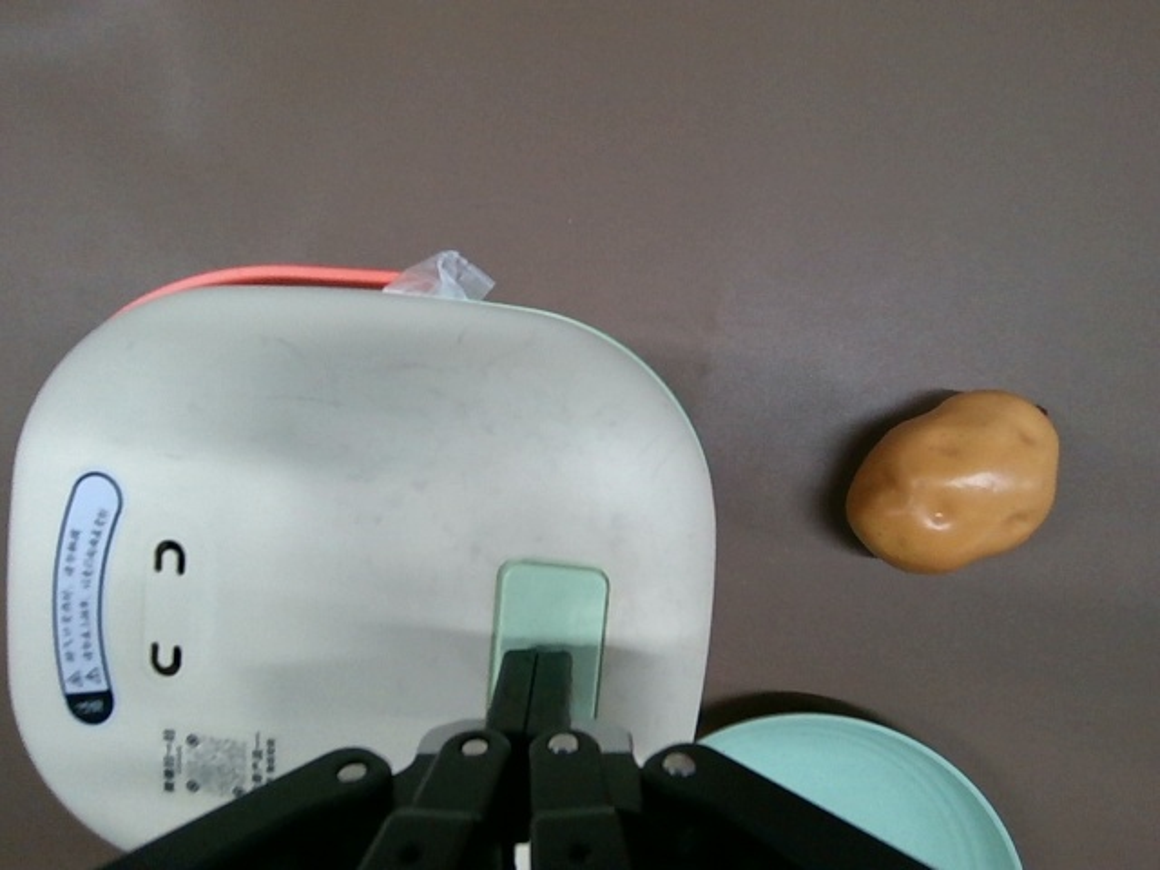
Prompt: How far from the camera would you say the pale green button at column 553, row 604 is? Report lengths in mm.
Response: Approximately 160 mm.

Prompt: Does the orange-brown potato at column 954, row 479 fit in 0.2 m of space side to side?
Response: Yes

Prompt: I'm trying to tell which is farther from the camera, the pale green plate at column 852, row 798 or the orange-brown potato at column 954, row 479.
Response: The pale green plate, by depth.

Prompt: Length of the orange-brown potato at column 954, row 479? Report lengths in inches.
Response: I make the orange-brown potato at column 954, row 479 about 3.6 in.

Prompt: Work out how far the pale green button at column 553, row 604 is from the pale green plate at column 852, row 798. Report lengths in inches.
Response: Close to 10.2 in.

